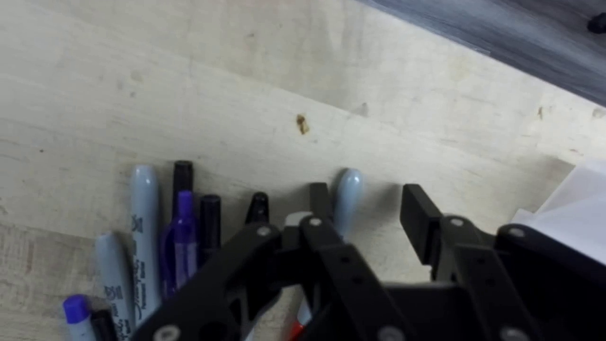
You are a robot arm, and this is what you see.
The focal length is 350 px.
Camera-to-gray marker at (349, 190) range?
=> 16.8 cm
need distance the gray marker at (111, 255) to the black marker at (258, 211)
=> 6.8 cm
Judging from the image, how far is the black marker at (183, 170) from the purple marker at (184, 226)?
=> 2.4 cm
